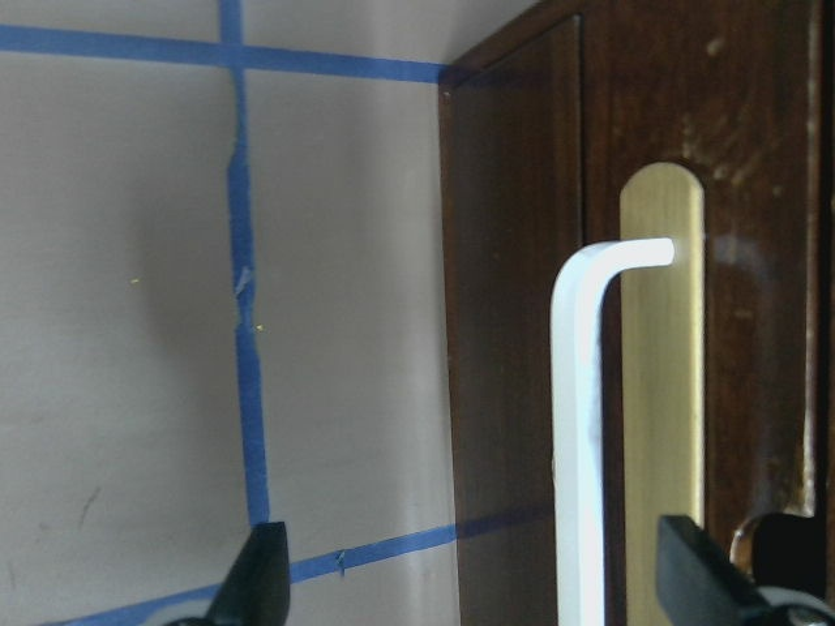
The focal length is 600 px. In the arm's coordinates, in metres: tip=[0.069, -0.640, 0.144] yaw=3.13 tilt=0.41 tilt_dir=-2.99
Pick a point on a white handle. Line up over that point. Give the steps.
White handle: at (587, 273)
Spot straight below the gripper: (329, 422)
Offset right in the image ≈ 0.031 m
Offset up in the image ≈ 0.067 m
Image right, in the arm's axes = (cos(yaw), sin(yaw)) = (cos(3.13), sin(3.13)) = (-1.000, 0.012)
Image up, in the arm's axes = (-sin(yaw), cos(yaw)) = (-0.012, -1.000)
Move = offset right × image right + offset up × image up = 0.031 × (-1.000, 0.012) + 0.067 × (-0.012, -1.000) = (-0.032, -0.067) m
Target = tip + move = (0.069, -0.640) + (-0.032, -0.067) = (0.037, -0.707) m
Length of the move = √((-0.032)² + (-0.067)²) = 0.074 m
Lined up before the move (within 0.02 m)? 0.074 ≥ 0.02, so no
